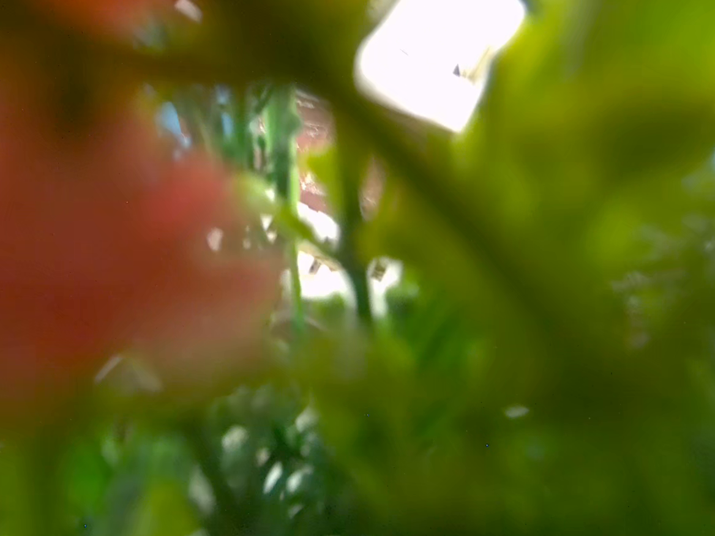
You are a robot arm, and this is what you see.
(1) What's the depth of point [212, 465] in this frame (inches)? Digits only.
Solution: 2.9
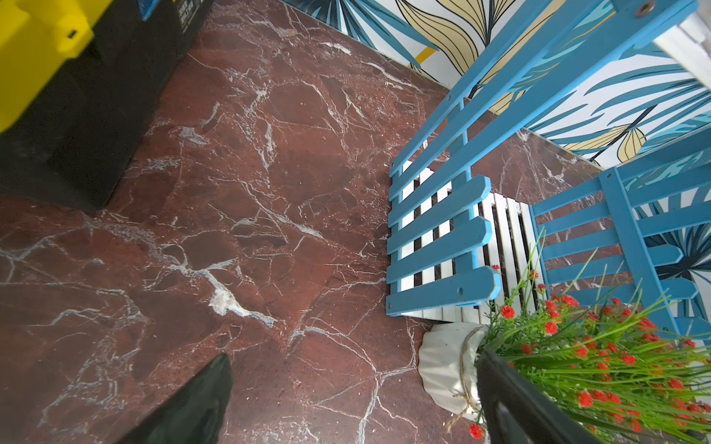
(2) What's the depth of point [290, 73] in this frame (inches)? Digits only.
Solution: 14.8
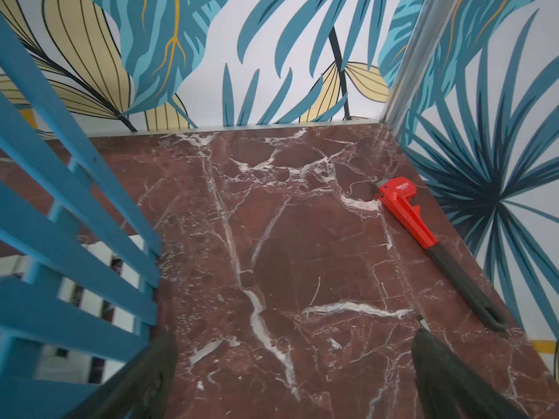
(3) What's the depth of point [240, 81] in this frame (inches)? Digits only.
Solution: 17.0
